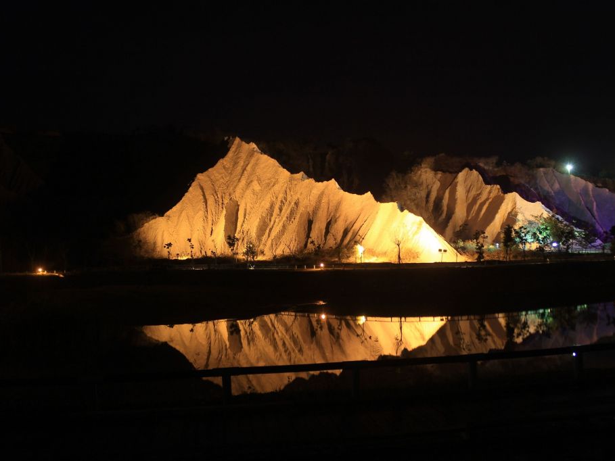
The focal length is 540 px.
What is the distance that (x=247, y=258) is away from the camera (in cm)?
5229

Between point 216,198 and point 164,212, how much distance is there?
5852mm

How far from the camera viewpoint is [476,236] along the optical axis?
58.3 metres

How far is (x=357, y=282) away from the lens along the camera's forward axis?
127 feet

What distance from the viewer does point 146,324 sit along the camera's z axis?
29.0 metres

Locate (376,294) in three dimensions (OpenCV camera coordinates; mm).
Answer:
(4805, 4453, 37304)

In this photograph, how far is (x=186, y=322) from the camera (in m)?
29.2

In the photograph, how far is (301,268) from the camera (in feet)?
140

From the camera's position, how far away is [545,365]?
1457 centimetres

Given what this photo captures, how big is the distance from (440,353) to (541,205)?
5362 cm

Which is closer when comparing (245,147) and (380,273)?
(380,273)

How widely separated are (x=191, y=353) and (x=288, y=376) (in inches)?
271

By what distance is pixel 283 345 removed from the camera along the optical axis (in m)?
21.0

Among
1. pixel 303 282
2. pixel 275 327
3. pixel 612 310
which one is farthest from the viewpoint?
pixel 303 282

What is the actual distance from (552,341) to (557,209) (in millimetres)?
60884

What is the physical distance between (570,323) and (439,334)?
7975 mm

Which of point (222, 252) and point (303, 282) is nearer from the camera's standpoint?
point (303, 282)

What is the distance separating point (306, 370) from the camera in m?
8.38

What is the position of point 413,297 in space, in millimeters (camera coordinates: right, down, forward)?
(7260, 4556, 36612)

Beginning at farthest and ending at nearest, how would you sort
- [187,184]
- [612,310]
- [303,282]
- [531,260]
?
[187,184] > [531,260] > [303,282] > [612,310]

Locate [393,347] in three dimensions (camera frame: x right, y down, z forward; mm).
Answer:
(3242, 4430, 20213)

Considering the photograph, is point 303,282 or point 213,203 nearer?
point 303,282

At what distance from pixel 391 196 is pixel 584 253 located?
857 inches
